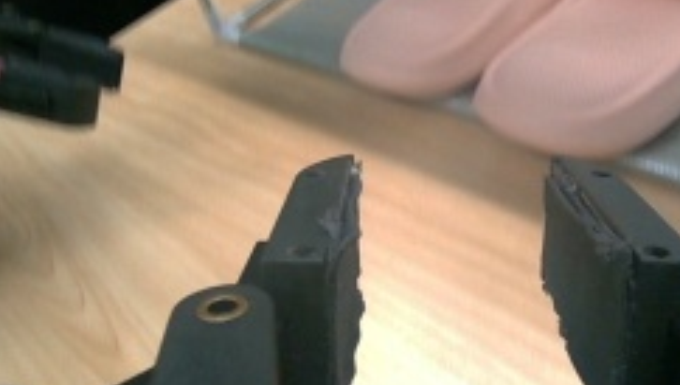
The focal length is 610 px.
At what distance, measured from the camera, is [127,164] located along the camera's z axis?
0.395 meters

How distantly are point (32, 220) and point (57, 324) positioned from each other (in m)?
0.095

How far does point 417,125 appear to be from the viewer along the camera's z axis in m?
0.336

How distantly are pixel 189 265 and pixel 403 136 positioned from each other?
129 millimetres

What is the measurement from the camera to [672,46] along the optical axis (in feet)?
0.866

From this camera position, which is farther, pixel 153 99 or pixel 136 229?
pixel 153 99

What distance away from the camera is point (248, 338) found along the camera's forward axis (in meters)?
0.066

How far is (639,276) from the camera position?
0.228 feet

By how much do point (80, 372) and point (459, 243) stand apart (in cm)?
18.0

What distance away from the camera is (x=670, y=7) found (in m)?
0.285

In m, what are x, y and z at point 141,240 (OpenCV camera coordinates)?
(-0.105, 0.025, 0.340)

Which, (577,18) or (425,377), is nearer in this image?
(425,377)

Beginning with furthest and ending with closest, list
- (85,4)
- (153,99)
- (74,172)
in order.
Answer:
(85,4) > (153,99) > (74,172)

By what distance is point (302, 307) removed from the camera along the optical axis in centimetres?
7.5

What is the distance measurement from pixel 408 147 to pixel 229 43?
0.676 feet

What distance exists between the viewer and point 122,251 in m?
0.338

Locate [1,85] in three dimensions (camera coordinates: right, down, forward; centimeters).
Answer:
(-14.5, -4.6, 27.5)

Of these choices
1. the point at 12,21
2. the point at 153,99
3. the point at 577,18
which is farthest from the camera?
the point at 153,99

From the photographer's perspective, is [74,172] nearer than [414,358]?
No

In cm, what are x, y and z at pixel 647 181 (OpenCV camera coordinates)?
(13.8, -0.5, 26.0)

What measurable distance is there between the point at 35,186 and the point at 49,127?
6.5cm

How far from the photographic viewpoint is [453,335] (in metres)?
0.241

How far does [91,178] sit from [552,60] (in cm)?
28.5
